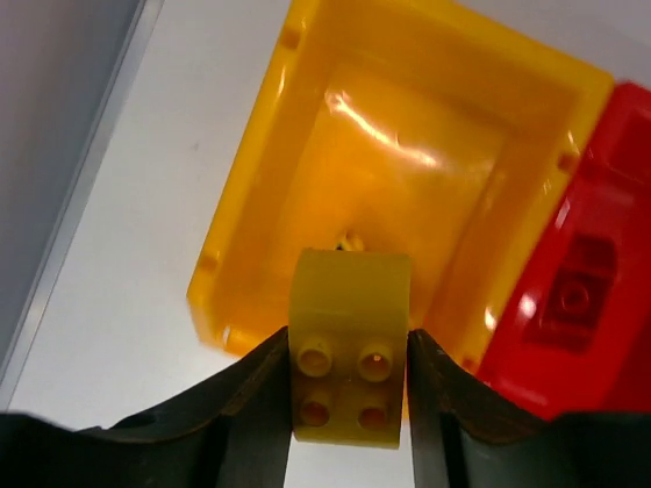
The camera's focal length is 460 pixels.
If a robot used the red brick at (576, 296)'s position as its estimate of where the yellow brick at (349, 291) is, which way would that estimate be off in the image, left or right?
right
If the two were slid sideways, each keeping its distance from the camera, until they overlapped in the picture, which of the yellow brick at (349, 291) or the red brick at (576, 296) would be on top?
the yellow brick
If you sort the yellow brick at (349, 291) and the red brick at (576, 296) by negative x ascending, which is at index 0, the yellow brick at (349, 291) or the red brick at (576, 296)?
the red brick
